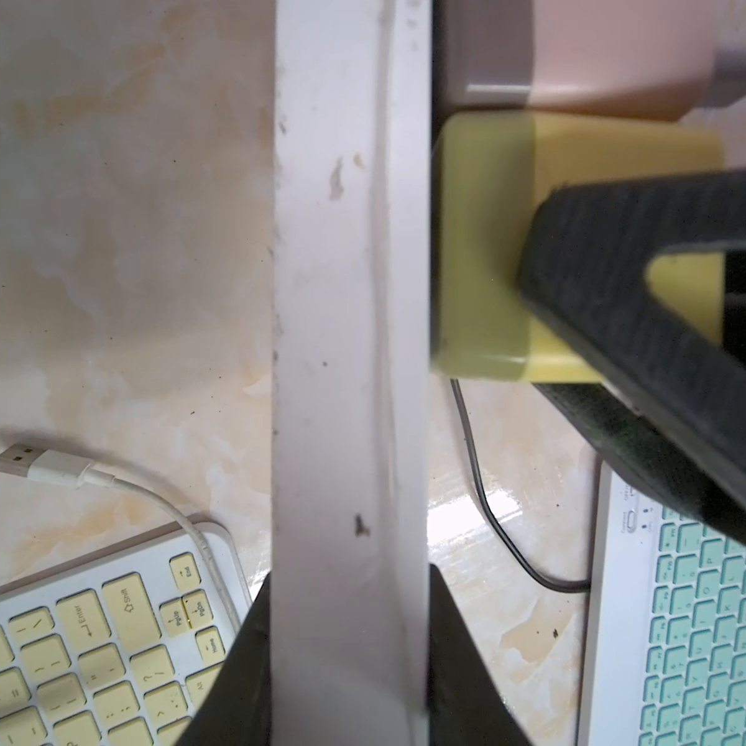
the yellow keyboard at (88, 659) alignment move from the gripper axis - 10.3 cm to the left, 8.9 cm down
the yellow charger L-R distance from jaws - 2.5 cm to the right
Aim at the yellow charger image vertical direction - up
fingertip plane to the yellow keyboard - 3.6 cm
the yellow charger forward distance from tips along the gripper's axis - 0.9 cm
